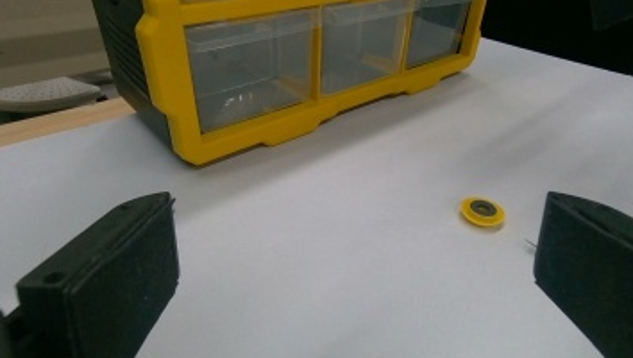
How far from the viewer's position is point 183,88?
259mm

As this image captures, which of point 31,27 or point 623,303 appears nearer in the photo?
point 623,303

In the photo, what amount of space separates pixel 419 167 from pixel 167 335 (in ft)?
0.730

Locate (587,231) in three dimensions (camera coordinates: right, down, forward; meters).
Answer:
(0.051, 0.010, 0.073)

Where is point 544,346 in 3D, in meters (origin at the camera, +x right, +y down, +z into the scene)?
(0.113, 0.083, 0.190)

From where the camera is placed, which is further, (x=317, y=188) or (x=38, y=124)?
(x=38, y=124)

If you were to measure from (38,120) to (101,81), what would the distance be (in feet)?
3.285

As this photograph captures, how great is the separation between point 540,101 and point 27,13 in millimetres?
1242

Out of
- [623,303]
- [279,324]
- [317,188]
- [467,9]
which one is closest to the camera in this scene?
[623,303]

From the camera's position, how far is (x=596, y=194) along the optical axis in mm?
296

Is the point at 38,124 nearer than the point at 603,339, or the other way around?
the point at 603,339

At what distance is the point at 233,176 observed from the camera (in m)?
0.303

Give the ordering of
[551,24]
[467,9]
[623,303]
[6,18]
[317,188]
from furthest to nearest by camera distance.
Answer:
[6,18] > [551,24] > [467,9] > [317,188] > [623,303]

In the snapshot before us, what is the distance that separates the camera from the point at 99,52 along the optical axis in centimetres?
118.3

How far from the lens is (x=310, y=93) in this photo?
0.356m

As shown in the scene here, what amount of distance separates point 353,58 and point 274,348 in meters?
0.279

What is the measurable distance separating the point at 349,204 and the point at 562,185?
0.566ft

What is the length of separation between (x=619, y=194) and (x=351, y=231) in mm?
215

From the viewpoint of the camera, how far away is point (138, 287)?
2.76 inches

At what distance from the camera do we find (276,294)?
0.692 ft

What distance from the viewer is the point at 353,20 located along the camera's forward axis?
33.5 cm

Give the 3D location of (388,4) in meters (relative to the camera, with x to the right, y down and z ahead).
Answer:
(0.066, -0.159, 0.356)

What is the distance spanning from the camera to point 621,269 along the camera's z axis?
0.216 ft
